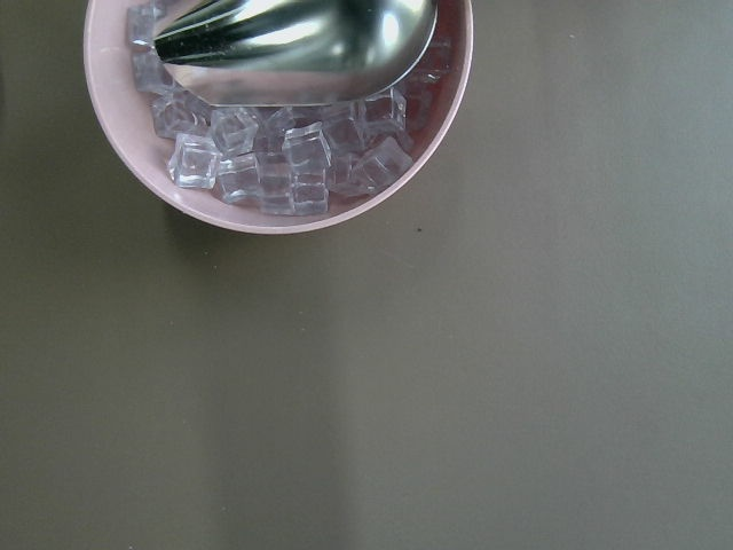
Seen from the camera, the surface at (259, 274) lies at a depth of 14.4 in.
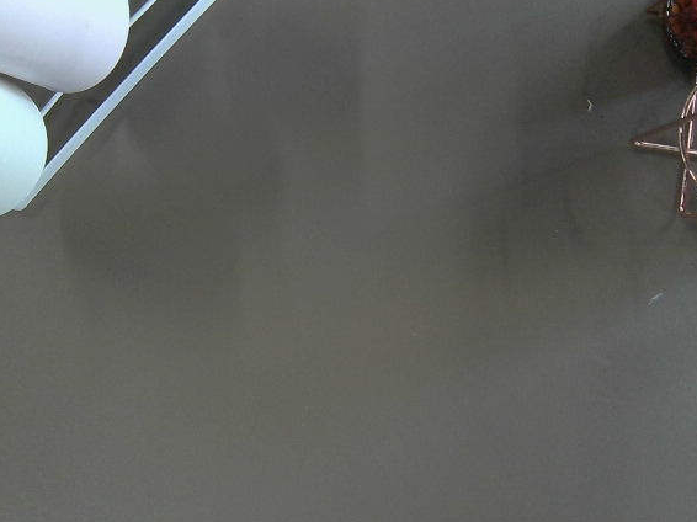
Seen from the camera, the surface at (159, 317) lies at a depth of 14.7 in.
